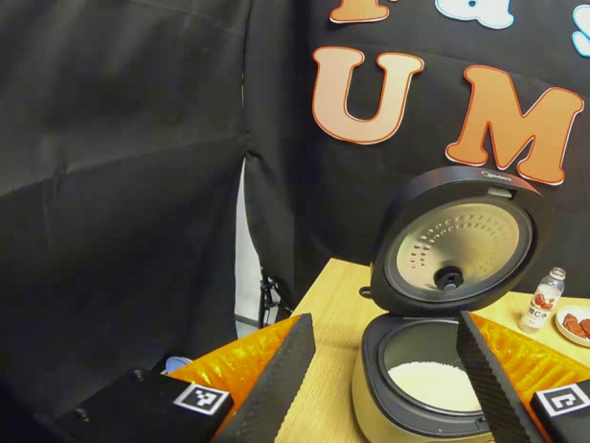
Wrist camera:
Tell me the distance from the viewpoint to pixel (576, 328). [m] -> The depth is 0.493m.
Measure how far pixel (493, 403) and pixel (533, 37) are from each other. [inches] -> 37.8in
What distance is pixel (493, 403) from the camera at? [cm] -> Pixel (493, 403) sits about 7.4cm away.
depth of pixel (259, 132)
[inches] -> About 38.3in from the camera.
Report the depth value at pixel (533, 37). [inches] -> It's roughly 19.7in from the lens.
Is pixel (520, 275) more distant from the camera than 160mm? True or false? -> true
